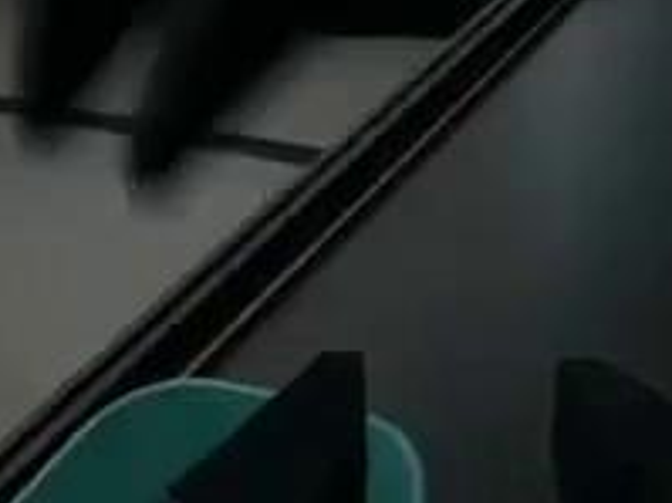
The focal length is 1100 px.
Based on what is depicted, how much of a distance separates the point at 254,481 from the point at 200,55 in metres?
0.125

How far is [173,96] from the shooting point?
7.65 inches

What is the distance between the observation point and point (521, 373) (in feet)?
1.224

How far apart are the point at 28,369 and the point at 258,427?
1.895 metres

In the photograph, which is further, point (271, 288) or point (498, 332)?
point (271, 288)

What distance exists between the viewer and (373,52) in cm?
262.5

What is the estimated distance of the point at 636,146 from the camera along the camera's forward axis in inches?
18.43

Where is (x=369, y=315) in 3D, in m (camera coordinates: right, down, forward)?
(0.013, 0.024, 0.419)

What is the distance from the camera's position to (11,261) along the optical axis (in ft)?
7.297

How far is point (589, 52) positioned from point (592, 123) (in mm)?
72

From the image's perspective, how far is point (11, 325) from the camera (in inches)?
80.07

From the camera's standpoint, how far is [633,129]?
482 millimetres

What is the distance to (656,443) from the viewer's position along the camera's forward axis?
8.4 centimetres

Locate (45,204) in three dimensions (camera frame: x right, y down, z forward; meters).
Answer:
(-0.633, -0.105, 2.397)

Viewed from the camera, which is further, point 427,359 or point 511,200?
point 511,200

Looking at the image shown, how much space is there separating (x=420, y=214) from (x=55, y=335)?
62.93 inches

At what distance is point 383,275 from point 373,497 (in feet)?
0.552

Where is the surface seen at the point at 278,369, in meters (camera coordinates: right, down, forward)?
(-0.021, 0.043, 0.408)

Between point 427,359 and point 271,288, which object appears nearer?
point 427,359

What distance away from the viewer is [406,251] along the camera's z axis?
1.473 feet

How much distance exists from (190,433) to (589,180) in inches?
8.78
